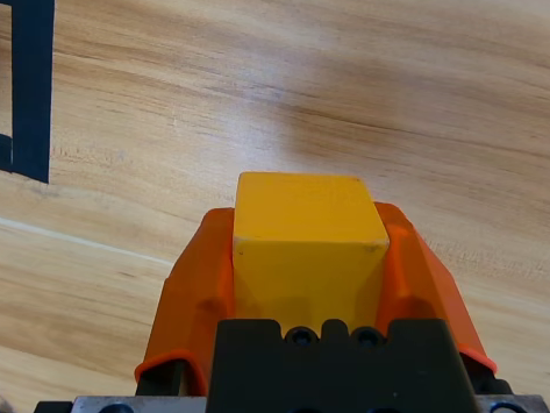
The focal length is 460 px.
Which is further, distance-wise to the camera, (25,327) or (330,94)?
(25,327)

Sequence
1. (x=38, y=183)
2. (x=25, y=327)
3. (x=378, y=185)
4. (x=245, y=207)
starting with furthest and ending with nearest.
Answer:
(x=25, y=327)
(x=38, y=183)
(x=378, y=185)
(x=245, y=207)

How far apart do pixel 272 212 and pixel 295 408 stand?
62mm

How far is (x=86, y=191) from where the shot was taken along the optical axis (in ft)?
0.770

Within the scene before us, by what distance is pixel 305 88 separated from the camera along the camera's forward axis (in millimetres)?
200

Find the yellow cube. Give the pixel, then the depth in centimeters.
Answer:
(306, 244), 11.4 centimeters

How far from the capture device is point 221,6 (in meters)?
0.190

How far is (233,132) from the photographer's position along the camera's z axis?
21.2 centimetres

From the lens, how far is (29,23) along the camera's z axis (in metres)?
0.204

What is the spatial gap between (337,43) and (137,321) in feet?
0.612

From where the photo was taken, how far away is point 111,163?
226mm

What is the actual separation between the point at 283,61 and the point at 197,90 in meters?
0.041

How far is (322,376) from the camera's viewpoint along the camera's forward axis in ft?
0.238

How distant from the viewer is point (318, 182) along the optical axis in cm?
13.7

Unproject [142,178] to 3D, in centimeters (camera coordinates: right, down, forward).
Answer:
(-6.6, -1.4, 22.7)

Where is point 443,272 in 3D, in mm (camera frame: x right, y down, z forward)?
(41, 16, 110)

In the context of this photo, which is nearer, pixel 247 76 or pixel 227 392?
pixel 227 392

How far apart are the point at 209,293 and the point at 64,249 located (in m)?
0.178
